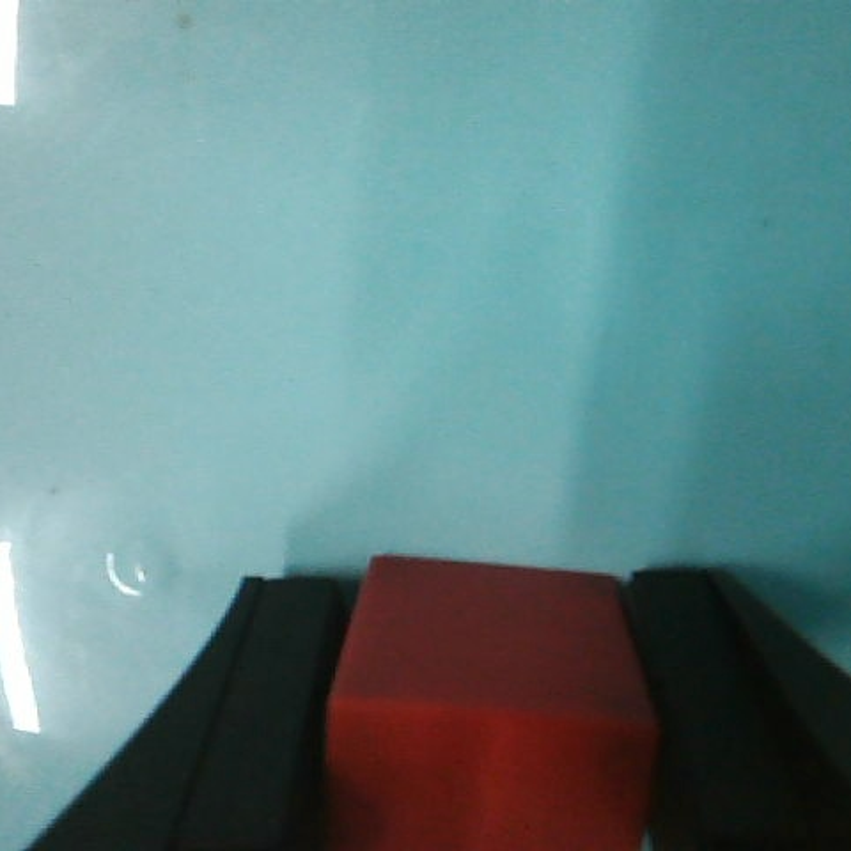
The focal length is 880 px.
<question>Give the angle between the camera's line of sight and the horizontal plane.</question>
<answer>Approx. 73 deg.</answer>
